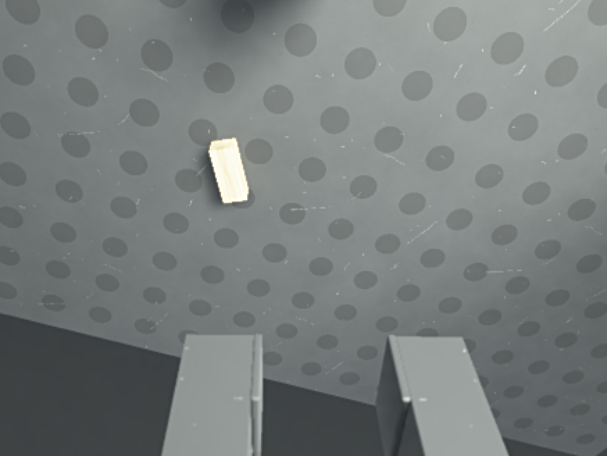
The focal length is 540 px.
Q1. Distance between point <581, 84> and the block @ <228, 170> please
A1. 32.8 cm

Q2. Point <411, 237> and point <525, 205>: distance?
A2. 12.0 cm

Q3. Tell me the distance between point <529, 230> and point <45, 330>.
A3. 184.5 cm

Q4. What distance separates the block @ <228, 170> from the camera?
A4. 51.9 cm

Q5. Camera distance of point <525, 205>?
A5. 57.0 cm

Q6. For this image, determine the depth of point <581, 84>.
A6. 49.7 cm

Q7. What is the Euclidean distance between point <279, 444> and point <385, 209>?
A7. 207.0 cm

